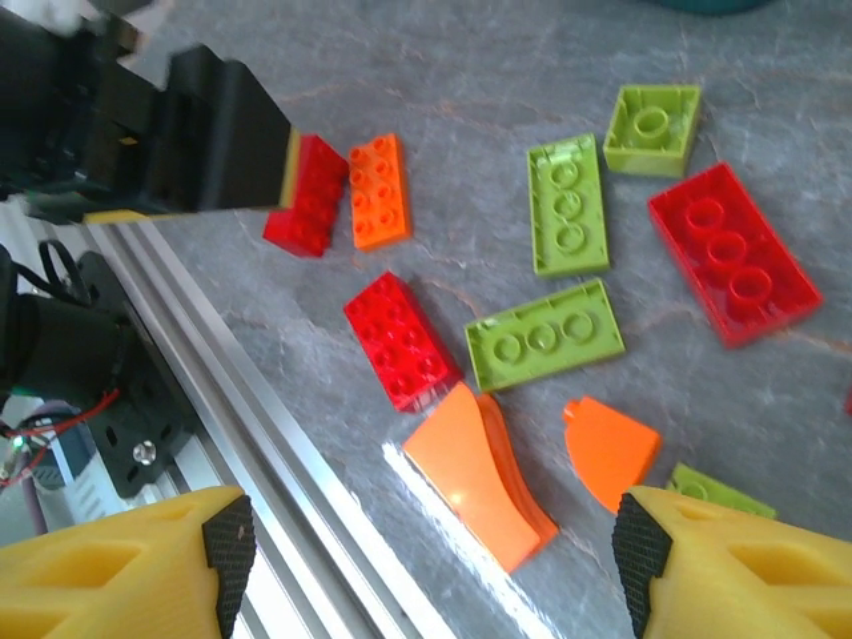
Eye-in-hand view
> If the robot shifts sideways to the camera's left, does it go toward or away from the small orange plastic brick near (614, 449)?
away from
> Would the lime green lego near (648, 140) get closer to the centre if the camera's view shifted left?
no
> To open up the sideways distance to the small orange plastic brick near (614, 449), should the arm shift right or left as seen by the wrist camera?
left
